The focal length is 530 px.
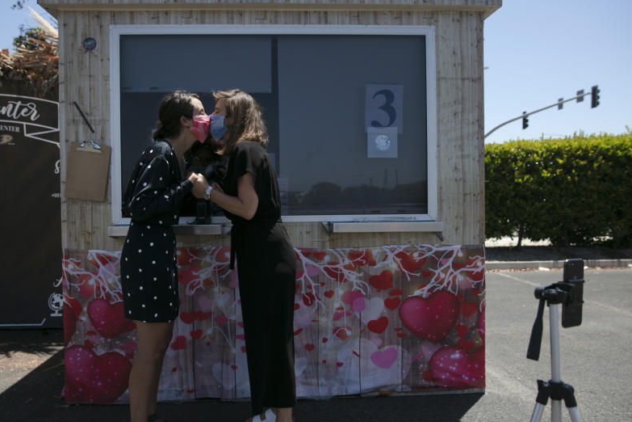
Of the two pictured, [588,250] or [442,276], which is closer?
[442,276]

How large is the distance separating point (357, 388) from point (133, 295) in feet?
6.11

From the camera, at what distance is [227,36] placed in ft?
13.0

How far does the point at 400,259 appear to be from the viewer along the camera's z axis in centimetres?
398

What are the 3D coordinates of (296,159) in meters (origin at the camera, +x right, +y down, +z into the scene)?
(-0.15, -0.39, 4.05)

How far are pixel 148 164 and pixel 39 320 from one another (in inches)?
142

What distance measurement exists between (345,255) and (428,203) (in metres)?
0.76

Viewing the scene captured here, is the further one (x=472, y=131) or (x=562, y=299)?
(x=472, y=131)

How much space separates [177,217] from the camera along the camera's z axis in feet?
10.4

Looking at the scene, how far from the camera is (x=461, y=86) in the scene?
4054mm

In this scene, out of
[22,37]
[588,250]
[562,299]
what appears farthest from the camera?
[588,250]

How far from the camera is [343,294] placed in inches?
154

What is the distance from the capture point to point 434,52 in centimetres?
403

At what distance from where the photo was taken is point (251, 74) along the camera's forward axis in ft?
13.3

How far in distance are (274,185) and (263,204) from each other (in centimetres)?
13

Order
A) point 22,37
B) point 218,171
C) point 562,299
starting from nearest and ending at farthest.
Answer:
point 562,299 → point 218,171 → point 22,37

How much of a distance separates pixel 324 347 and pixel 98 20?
2.89 meters

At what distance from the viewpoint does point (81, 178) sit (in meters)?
3.73

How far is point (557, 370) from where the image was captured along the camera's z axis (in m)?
2.24

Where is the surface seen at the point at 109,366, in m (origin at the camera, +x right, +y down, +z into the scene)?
(-1.49, 1.12, 3.76)

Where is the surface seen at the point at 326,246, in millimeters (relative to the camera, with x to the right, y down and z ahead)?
(76, 267, 3944)

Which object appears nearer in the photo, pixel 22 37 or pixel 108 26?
pixel 108 26

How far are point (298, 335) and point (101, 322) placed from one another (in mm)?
1424
